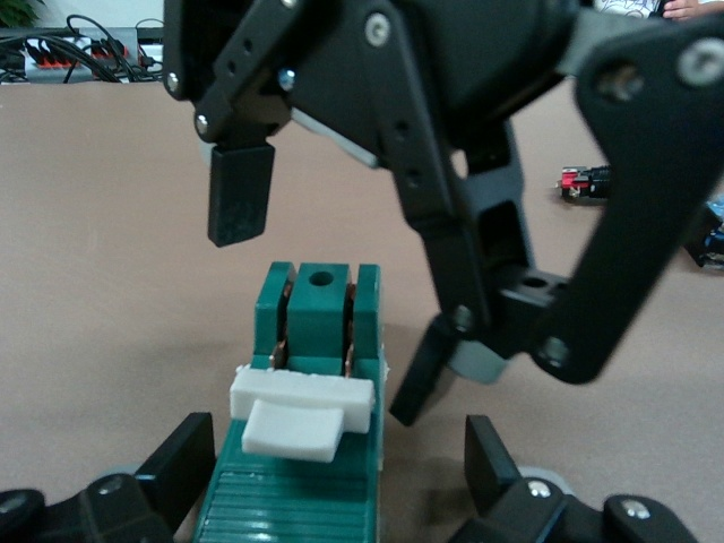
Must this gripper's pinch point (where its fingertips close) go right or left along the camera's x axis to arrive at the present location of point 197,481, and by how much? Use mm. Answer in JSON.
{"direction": "left", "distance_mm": 44}

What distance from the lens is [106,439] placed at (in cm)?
15.5

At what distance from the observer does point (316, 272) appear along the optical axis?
0.517ft

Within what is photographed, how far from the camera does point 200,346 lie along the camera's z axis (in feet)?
0.633

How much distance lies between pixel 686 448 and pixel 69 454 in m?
0.214

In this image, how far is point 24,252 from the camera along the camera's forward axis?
0.257 meters

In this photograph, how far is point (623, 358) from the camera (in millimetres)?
187

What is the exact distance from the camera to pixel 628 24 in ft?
0.242

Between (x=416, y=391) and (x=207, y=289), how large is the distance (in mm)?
141

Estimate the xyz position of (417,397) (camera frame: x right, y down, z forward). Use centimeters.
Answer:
(1.5, 3.6, 12.9)

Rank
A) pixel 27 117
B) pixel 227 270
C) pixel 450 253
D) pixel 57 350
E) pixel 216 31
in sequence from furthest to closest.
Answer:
pixel 27 117
pixel 227 270
pixel 57 350
pixel 216 31
pixel 450 253

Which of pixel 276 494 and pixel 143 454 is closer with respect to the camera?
pixel 276 494

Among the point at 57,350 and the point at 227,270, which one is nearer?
the point at 57,350

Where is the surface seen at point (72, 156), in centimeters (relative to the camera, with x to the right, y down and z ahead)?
(-25.8, -10.6, 38.3)

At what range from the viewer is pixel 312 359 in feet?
0.473

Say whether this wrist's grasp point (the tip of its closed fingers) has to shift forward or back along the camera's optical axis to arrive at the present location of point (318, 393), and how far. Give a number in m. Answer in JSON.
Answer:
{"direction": "back", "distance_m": 0.050}

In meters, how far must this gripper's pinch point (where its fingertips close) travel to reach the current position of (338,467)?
0.053

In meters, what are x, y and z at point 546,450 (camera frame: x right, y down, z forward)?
(0.063, 0.060, 0.151)

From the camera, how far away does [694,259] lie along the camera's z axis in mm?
247

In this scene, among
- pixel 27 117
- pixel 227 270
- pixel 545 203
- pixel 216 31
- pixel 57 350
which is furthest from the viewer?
pixel 27 117

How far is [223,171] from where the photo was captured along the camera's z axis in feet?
0.476

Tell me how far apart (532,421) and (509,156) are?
3.87 inches

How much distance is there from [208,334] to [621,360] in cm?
18.1

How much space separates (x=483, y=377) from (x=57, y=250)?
25.9cm

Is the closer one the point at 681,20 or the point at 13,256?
the point at 681,20

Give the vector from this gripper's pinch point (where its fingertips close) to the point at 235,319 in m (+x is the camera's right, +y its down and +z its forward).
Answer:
(-0.051, -0.042, 0.044)

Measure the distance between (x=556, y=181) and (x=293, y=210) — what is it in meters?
0.201
